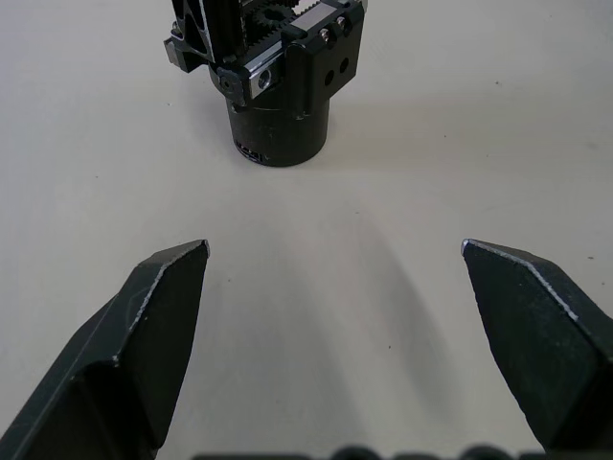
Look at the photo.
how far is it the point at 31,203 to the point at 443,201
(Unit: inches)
Approximately 6.9 inches.
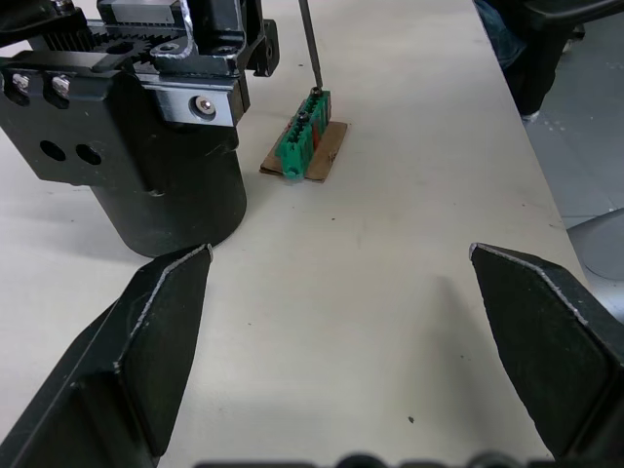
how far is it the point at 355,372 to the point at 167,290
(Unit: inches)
Approximately 2.2 inches.
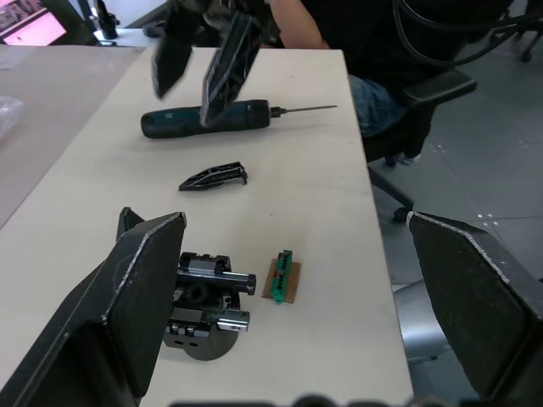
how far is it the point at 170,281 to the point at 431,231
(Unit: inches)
Approximately 2.8 inches.
